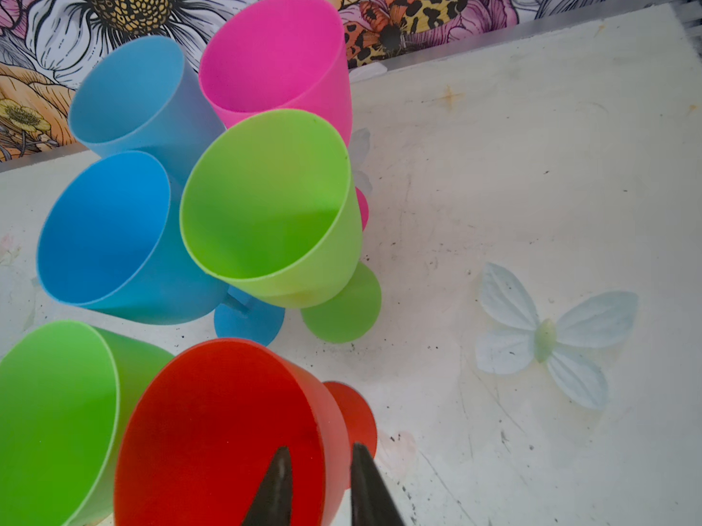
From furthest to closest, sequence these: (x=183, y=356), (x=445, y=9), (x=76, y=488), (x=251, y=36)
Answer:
(x=445, y=9) → (x=251, y=36) → (x=76, y=488) → (x=183, y=356)

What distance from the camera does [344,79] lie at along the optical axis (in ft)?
0.594

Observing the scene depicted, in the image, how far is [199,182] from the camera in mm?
158

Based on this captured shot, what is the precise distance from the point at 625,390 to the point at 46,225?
375 millimetres

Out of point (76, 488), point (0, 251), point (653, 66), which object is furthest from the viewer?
point (0, 251)

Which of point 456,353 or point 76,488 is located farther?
point 456,353

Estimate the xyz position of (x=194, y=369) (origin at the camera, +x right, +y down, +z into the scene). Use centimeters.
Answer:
(-6.4, 4.1, 12.4)

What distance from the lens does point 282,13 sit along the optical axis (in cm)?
19.6

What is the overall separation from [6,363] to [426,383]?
256 millimetres

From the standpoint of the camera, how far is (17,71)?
38.0 cm

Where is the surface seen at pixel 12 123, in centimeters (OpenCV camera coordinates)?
(-50.8, -19.7, 44.4)

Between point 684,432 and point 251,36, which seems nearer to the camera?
point 251,36

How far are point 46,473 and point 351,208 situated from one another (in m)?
0.191

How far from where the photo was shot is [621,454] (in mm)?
223

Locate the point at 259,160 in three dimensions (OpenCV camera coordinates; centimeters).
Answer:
(-5.1, -5.2, 17.6)

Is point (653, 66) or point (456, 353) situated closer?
point (456, 353)

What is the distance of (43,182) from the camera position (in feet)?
1.434

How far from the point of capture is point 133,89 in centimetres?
22.1

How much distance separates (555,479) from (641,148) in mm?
257

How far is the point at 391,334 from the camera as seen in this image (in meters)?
0.275

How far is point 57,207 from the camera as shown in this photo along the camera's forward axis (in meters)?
0.168

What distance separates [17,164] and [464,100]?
2.207ft

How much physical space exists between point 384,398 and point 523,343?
112 mm
